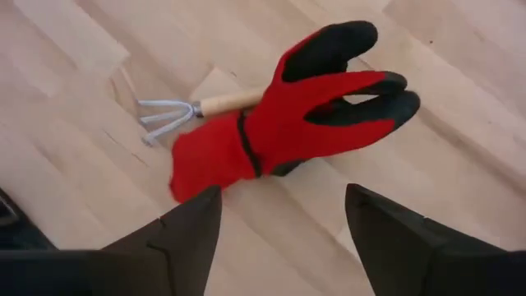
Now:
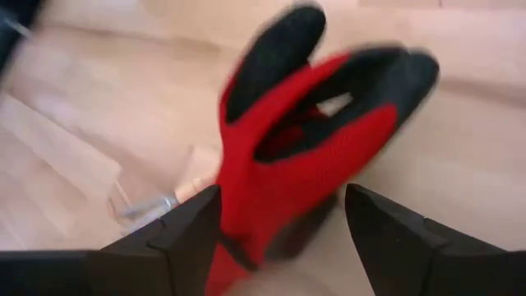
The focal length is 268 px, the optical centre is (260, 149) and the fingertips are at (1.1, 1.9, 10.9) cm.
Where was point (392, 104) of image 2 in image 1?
[393, 121]
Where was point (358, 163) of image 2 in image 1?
[360, 145]
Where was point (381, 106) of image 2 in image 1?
[387, 120]
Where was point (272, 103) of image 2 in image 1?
[327, 87]
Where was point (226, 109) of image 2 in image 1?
[283, 69]
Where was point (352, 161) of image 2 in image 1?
[359, 143]
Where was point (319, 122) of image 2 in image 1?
[344, 105]
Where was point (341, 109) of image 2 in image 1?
[360, 103]
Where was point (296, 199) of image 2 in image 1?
[317, 149]
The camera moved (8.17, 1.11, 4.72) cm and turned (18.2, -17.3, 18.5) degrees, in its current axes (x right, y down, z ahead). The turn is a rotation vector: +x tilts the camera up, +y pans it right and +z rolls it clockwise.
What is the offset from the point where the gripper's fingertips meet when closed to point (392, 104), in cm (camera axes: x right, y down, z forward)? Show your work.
Same point in image 1: (393, 121)
Lens distortion: small
Corrected for the turn = (393, 121) rotated by (-18.2, 17.3, -18.5) degrees = (507, 144)
Disparity in x = 507 - 392 = 115 px
Pixels from centre = 507 - 260 = 247 px
Depth = (focal length * move right - pixels from centre * move ahead) / disparity = (268 * 8.17 - 247 * 4.72) / 115 = (2189.56 - 1165.84) / 115 = 1023.72 / 115 = 8.9 cm
Right of the camera = (x - centre x) * depth / focal length = (392 - 260) * 8.9 / 268 = 4.4 cm
Down from the camera = (y - centre y) * depth / focal length = (104 - 149) * 8.9 / 268 = -1.5 cm
Offset = (right, down, depth) - fingertips = (4.4, -1.5, 8.9) - (1.1, 1.9, 10.9) = (3.3, -3.4, -2.0) cm
Between the fingers? no
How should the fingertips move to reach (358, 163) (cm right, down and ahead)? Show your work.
Same point in image 1: (360, 145)
Lens distortion: small
Corrected for the turn = (360, 145) rotated by (-18.2, 17.3, -18.5) degrees = (478, 185)
Disparity in x = 478 - 358 = 120 px
Pixels from centre = 478 - 260 = 218 px
Depth = (focal length * move right - pixels from centre * move ahead) / disparity = (268 * 8.17 - 218 * 4.72) / 120 = (2189.56 - 1028.96) / 120 = 1160.6 / 120 = 9.7 cm
Right of the camera = (x - centre x) * depth / focal length = (358 - 260) * 9.7 / 268 = 3.5 cm
Down from the camera = (y - centre y) * depth / focal length = (163 - 149) * 9.7 / 268 = 0.5 cm
Offset = (right, down, depth) - fingertips = (3.5, 0.5, 9.7) - (1.1, 1.9, 10.9) = (2.4, -1.4, -1.2) cm
Between the fingers? maybe
